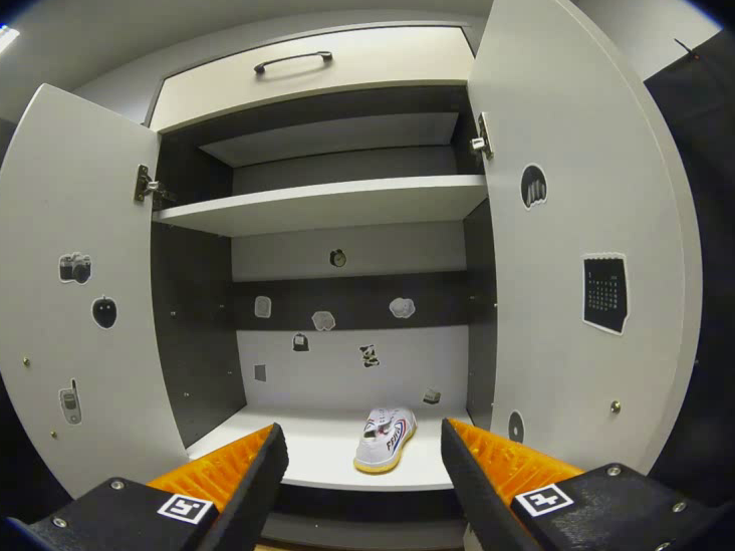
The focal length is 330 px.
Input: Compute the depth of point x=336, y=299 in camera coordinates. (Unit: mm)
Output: 534 millimetres
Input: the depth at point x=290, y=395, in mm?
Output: 533 millimetres
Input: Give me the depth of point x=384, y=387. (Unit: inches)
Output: 21.0 inches
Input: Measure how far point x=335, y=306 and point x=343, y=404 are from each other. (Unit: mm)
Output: 203 millimetres
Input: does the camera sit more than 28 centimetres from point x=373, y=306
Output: yep
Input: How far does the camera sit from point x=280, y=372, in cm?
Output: 53.3 centimetres
